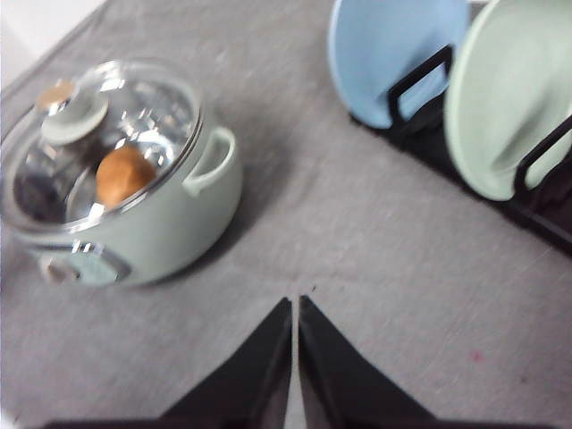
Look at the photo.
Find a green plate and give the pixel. (505, 99)
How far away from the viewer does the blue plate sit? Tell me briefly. I'd estimate 47.7 cm.
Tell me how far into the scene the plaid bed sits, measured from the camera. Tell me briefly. I can't tell, because I don't see any plaid bed.
